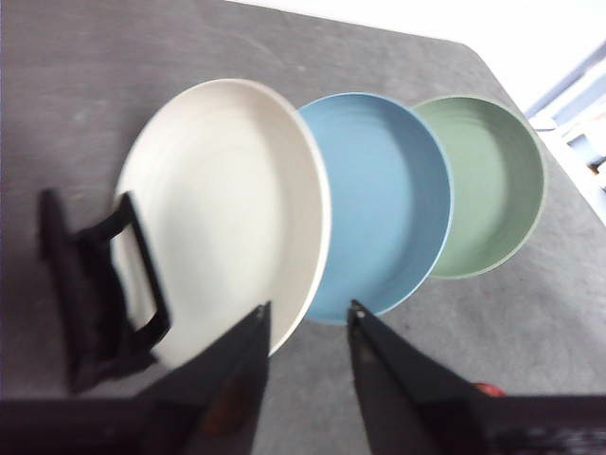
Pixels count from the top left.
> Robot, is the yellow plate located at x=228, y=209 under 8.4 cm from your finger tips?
Nope.
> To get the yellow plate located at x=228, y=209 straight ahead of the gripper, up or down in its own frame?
Down.
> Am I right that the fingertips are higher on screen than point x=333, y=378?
Yep.
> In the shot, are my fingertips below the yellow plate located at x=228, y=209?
Yep.
